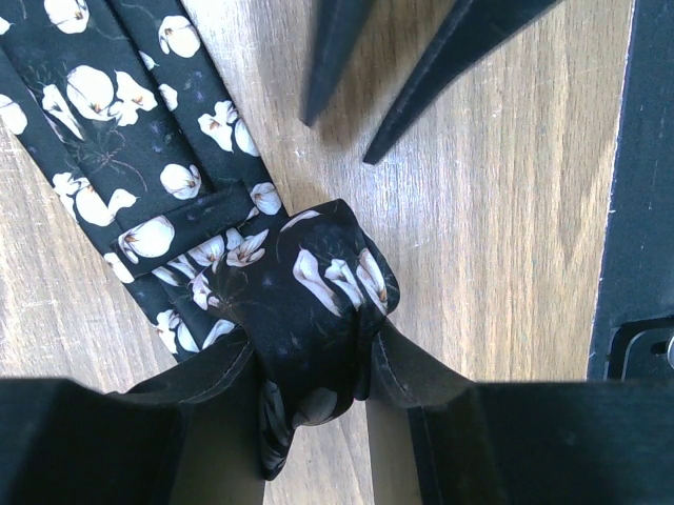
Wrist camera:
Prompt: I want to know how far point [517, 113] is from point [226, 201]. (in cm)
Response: The distance is about 11.2 centimeters.

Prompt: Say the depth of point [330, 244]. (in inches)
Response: The camera is 4.2 inches from point [330, 244].

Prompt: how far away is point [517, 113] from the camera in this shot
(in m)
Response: Point [517, 113] sits about 0.155 meters away.

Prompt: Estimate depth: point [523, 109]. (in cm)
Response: The camera is 15.5 centimeters from point [523, 109].

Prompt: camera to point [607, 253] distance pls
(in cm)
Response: Depth: 17.8 centimeters.

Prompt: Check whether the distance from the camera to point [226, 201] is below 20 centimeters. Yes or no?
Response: yes

